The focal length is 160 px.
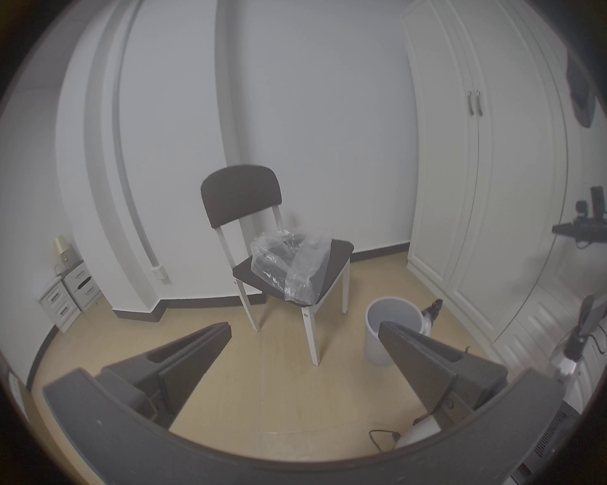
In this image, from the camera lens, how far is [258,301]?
38.68 inches

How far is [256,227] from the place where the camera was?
3.524 feet

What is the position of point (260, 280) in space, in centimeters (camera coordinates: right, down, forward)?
(-13.7, 12.3, 51.3)

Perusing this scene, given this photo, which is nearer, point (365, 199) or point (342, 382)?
point (342, 382)

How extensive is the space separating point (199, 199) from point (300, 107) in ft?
2.504

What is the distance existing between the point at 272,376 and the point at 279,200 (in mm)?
813

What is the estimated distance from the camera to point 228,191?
55.3 cm

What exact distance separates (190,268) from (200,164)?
596 millimetres

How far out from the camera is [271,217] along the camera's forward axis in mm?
1051

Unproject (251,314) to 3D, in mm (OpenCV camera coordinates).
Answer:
(-253, 352, 750)

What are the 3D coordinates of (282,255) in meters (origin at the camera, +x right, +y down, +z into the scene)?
(-0.065, 0.040, 0.512)

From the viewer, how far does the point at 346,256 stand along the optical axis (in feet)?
1.981

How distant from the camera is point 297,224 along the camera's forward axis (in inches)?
43.00

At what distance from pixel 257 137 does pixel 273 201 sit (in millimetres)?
459

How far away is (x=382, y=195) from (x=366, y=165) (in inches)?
9.85

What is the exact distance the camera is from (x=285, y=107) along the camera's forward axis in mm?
781

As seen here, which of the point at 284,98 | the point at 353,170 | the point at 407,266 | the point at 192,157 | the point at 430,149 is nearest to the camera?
the point at 192,157

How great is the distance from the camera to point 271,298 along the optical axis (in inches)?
40.80

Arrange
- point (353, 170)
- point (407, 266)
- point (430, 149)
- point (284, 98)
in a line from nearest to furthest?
point (430, 149) → point (284, 98) → point (353, 170) → point (407, 266)

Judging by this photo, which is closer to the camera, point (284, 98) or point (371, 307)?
point (371, 307)

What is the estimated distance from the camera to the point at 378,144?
3.021ft

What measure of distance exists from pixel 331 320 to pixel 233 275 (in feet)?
1.846

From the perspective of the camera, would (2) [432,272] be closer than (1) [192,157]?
No
